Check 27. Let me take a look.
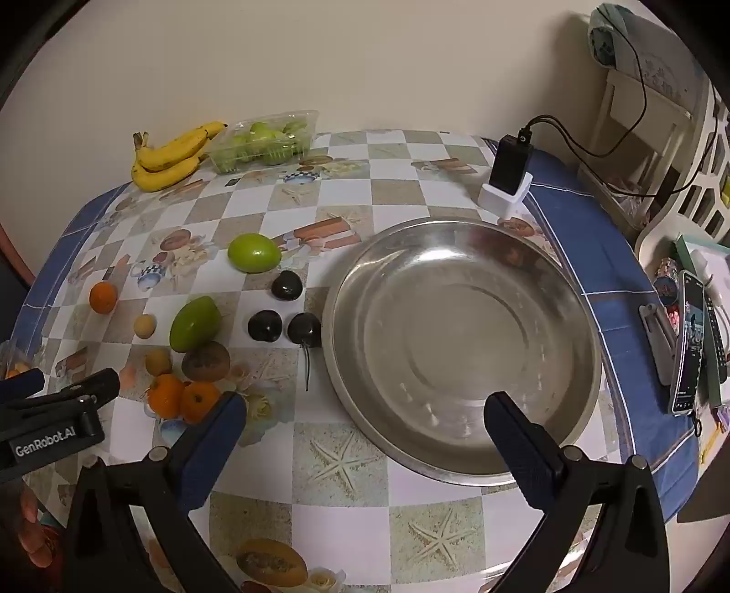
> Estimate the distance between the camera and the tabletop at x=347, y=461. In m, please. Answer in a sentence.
In camera coordinates, the tabletop at x=347, y=461 has a depth of 0.174 m.
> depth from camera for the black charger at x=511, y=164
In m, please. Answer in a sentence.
The black charger at x=511, y=164 lies at roughly 0.257 m from the camera.
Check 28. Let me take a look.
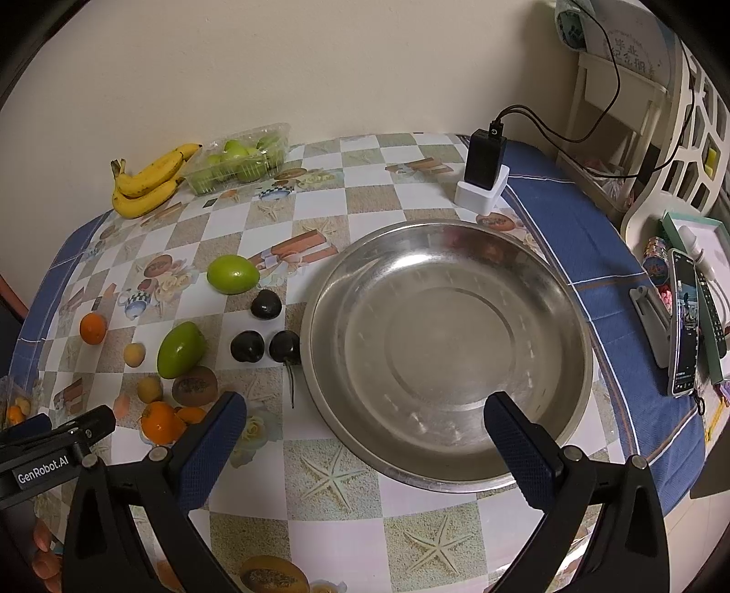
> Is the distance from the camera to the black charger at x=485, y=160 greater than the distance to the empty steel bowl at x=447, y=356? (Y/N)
Y
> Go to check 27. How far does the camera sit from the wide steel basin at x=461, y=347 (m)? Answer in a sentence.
Along the camera's viewing axis, the wide steel basin at x=461, y=347 is 0.218 m out.
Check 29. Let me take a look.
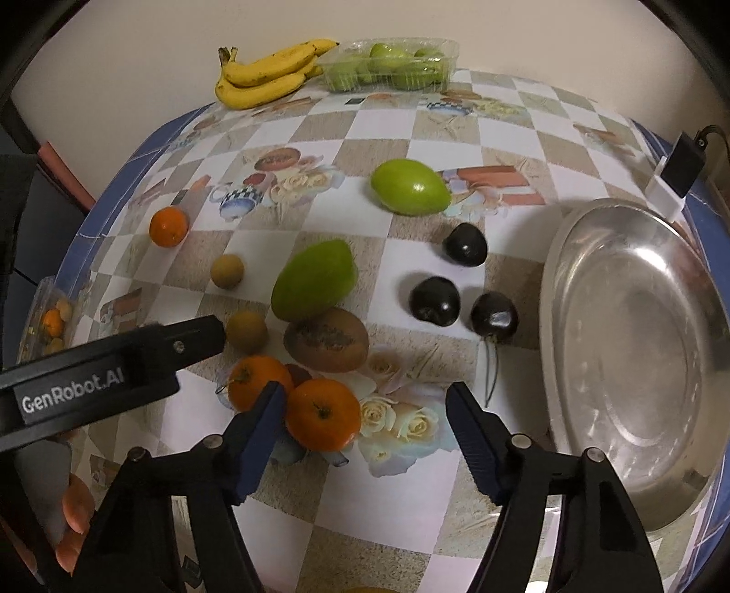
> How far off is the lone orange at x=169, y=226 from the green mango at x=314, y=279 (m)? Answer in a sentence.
Going straight from the green mango at x=314, y=279 to the lone orange at x=169, y=226 covers 0.177 m.
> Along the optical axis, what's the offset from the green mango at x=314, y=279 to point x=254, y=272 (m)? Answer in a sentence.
Seen from the camera, point x=254, y=272 lies further off than the green mango at x=314, y=279 by about 0.049 m.
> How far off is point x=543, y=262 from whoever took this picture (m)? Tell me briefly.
The z-distance from the camera to point x=543, y=262 is 0.156 m.
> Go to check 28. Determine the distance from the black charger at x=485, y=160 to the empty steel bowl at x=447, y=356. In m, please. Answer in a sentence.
The real-world distance between the black charger at x=485, y=160 and the empty steel bowl at x=447, y=356 is approximately 0.225 m.
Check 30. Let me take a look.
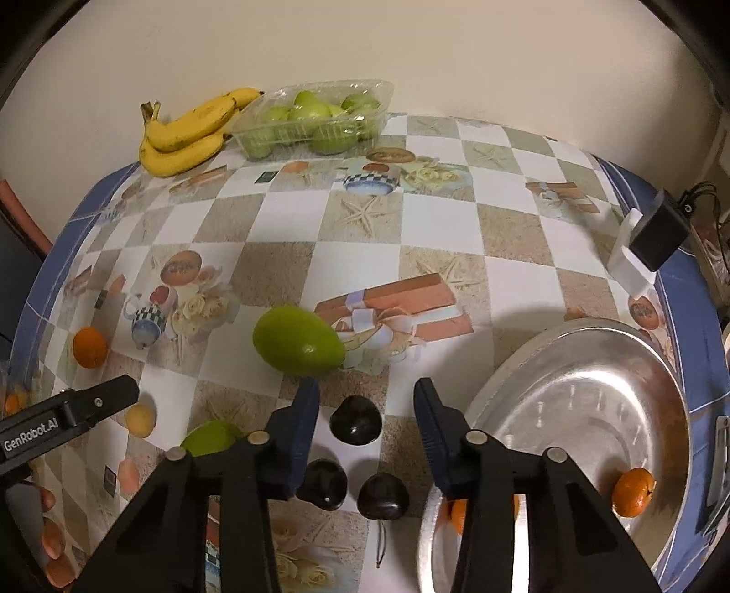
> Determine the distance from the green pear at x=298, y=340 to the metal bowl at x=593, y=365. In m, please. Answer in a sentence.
The green pear at x=298, y=340 and the metal bowl at x=593, y=365 sit about 0.196 m from each other.
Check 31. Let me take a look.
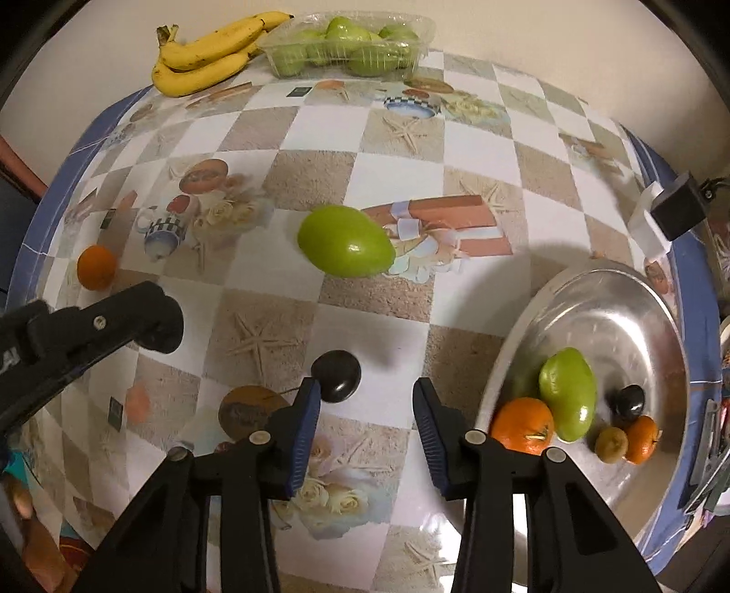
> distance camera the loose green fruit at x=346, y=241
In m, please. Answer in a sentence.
In this image, the depth of the loose green fruit at x=346, y=241 is roughly 0.136 m.
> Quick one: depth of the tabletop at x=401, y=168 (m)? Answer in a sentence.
In camera coordinates, the tabletop at x=401, y=168 has a depth of 0.183 m.
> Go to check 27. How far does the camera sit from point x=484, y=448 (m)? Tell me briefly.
In camera coordinates, point x=484, y=448 has a depth of 0.171 m.
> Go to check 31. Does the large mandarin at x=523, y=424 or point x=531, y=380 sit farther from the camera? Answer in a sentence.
Between the large mandarin at x=523, y=424 and point x=531, y=380, the more distant from the lens is point x=531, y=380.
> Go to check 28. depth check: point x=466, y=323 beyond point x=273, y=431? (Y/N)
Y
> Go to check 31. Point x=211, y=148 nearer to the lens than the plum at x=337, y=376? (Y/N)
N
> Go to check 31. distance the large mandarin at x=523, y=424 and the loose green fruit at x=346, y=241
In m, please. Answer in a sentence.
The large mandarin at x=523, y=424 and the loose green fruit at x=346, y=241 sit about 0.128 m from each other.
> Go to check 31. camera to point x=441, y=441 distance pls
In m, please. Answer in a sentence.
Judging by eye, point x=441, y=441 is 0.078 m from the camera.
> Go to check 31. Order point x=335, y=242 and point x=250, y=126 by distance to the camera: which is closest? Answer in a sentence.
Between point x=335, y=242 and point x=250, y=126, the one closer to the camera is point x=335, y=242.
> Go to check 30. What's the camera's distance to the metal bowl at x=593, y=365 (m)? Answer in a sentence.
The metal bowl at x=593, y=365 appears at a camera distance of 0.143 m.
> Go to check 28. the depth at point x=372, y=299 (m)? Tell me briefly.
Along the camera's viewing axis, point x=372, y=299 is 0.246 m out.
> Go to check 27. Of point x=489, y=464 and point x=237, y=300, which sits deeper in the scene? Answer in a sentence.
Ranking point x=489, y=464 and point x=237, y=300 by depth, the farther comes out as point x=237, y=300.
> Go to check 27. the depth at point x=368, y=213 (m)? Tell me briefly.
From the lens, point x=368, y=213 is about 0.307 m away.
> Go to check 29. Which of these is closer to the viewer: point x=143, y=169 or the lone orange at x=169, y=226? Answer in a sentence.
From the camera's viewpoint, the closer of point x=143, y=169 and the lone orange at x=169, y=226 is the lone orange at x=169, y=226.
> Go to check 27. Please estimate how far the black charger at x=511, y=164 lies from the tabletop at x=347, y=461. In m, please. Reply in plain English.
Straight-line distance, the black charger at x=511, y=164 to the tabletop at x=347, y=461: 0.338 m.
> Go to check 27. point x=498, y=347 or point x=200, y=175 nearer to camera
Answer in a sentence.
In the comparison between point x=498, y=347 and point x=200, y=175, the closer to the camera is point x=498, y=347.
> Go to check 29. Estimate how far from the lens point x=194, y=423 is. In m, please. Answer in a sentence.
Seen from the camera, point x=194, y=423 lies at a depth of 0.154 m.
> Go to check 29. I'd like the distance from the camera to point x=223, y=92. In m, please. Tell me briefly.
Measured from the camera, point x=223, y=92 is 0.315 m away.
